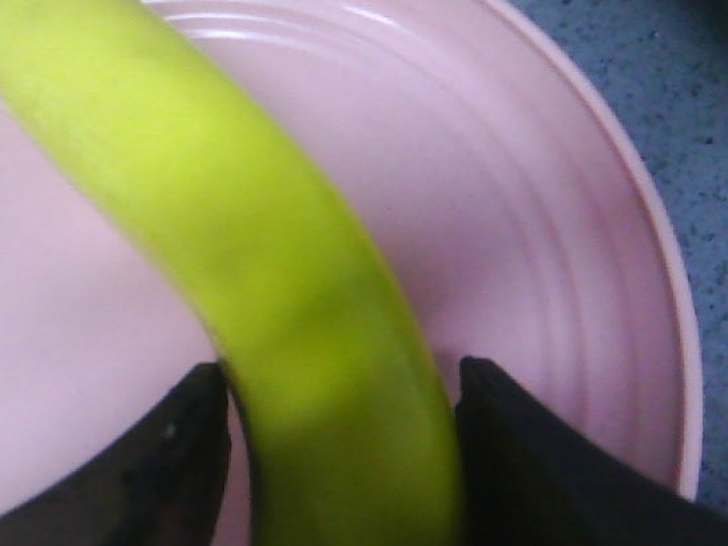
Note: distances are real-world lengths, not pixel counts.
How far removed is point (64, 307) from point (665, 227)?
0.416ft

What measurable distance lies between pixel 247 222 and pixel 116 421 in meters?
0.061

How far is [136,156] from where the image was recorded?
0.107 metres

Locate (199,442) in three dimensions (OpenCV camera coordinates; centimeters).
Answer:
(-2.2, 2.3, 8.9)

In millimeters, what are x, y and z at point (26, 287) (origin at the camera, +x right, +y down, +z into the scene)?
(-75, 3, 145)

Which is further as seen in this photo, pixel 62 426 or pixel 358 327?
pixel 62 426

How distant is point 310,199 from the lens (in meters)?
0.110

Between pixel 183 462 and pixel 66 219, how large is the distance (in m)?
0.089

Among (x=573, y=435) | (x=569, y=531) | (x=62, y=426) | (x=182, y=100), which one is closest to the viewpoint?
(x=569, y=531)

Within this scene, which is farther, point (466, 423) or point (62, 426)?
point (62, 426)

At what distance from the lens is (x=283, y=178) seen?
0.109 metres

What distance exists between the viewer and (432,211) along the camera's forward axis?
151 millimetres

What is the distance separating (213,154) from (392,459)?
0.056 meters

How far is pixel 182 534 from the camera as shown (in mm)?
82

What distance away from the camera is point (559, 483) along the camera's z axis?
0.075 meters

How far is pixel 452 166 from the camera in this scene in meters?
0.153

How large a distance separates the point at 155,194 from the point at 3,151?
71mm

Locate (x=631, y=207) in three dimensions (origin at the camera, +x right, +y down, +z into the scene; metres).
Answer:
(0.054, -0.013, 0.136)

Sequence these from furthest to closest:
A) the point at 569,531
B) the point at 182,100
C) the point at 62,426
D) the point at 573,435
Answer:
the point at 62,426, the point at 182,100, the point at 573,435, the point at 569,531

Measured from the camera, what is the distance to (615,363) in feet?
0.436

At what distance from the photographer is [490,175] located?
0.496ft

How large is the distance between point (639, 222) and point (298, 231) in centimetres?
7.2
